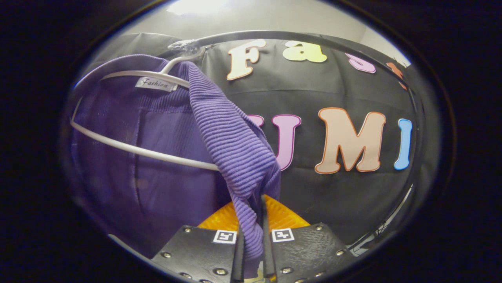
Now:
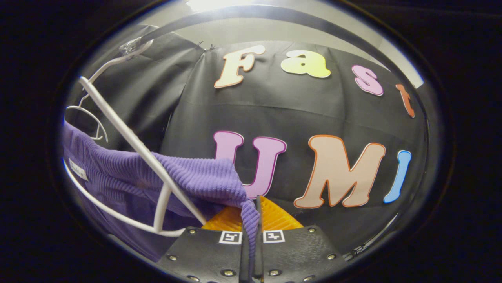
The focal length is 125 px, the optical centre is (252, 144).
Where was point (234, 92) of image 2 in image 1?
[247, 82]
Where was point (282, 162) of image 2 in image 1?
[299, 134]
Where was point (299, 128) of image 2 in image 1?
[309, 104]
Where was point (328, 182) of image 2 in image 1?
[340, 147]
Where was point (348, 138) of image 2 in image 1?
[350, 109]
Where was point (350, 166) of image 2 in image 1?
[356, 132]
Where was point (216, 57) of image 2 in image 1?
[220, 53]
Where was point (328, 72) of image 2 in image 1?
[325, 57]
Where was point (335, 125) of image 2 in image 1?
[338, 99]
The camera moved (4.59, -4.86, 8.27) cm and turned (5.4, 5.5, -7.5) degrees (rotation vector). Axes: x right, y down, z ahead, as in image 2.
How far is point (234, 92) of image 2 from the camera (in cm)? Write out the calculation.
Match in image 1: (247, 82)
Lens distortion: too large to triangulate
Estimated depth ≈ 51.2 cm
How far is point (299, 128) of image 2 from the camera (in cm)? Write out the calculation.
Match in image 1: (309, 104)
Lens distortion: too large to triangulate
Estimated depth ≈ 40.1 cm
